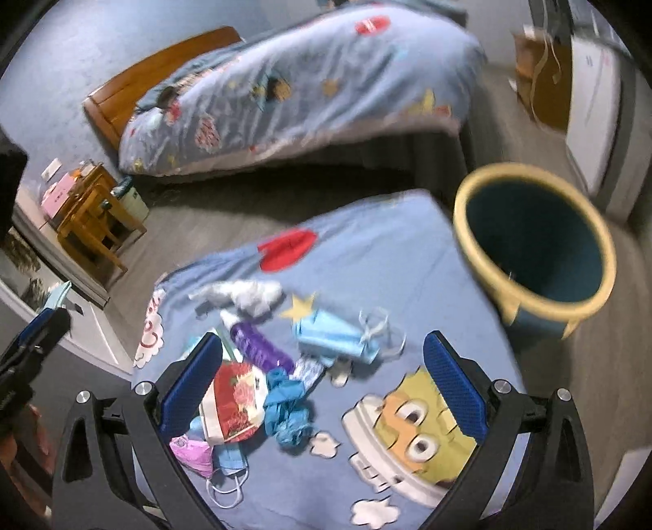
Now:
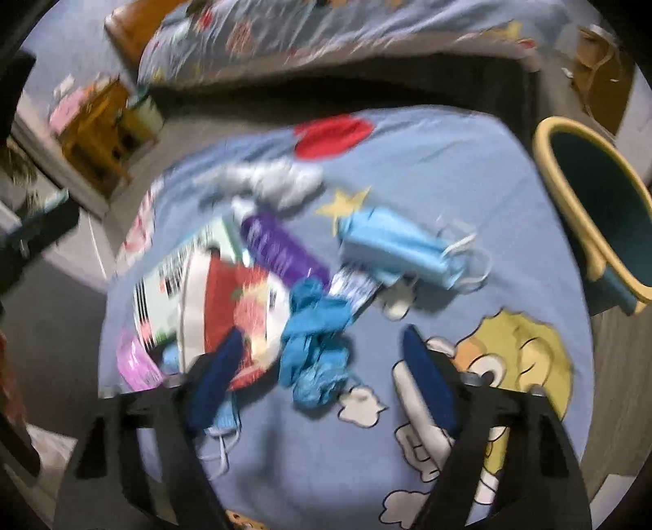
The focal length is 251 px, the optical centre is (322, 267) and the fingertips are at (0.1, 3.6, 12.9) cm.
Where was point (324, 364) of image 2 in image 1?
[291, 419]
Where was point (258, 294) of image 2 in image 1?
[247, 380]
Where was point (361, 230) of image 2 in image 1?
[306, 332]
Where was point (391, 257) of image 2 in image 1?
[326, 349]
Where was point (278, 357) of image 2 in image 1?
[263, 418]
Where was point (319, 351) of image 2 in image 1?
[288, 412]
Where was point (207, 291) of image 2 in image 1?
[214, 382]
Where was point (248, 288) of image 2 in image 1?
[240, 377]
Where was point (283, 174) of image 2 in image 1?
[253, 291]
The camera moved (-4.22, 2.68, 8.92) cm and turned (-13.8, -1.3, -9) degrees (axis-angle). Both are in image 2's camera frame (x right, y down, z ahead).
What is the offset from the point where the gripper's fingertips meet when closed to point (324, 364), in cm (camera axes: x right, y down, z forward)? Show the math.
Same point in image 1: (291, 419)
Lens distortion: too large to triangulate
Depth ≈ 13.4 cm
Right of the camera ≈ 0.1 cm
Down from the camera ≈ 5.5 cm
Offset = (right, down, depth) - fingertips = (0.1, 5.5, 13.4) - (0.1, 3.6, 12.9) = (0.0, 1.9, 0.5) cm
If I closed now, would that point be between the fingertips? no
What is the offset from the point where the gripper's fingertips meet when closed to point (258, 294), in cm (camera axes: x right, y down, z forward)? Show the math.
Same point in image 1: (247, 380)
Lens distortion: too large to triangulate
Depth ≈ 17.1 cm
Right of the camera ≈ -4.5 cm
Down from the camera ≈ 1.9 cm
Offset = (right, down, depth) - fingertips = (-4.5, 1.9, 17.1) - (0.1, 3.6, 12.9) = (-4.6, -1.7, 4.2) cm
If I closed now, would that point be between the fingertips? no
